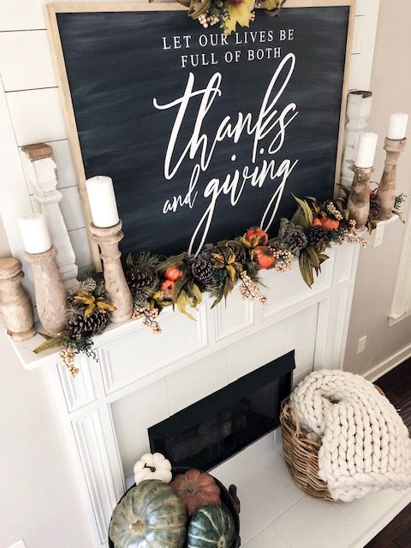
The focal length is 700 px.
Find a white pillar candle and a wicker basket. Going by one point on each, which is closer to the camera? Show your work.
White pillar candle: pixel (102, 201), depth ≈ 168.4 cm
Wicker basket: pixel (302, 454), depth ≈ 244.7 cm
Comparison: 168.4 < 244.7
Closer to the camera: white pillar candle
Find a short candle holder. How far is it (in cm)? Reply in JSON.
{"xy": [114, 271], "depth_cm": 178.3}
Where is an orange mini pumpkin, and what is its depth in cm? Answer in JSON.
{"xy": [196, 490], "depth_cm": 211.0}
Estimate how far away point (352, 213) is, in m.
2.234
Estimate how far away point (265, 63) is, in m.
1.962
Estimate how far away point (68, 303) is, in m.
1.784
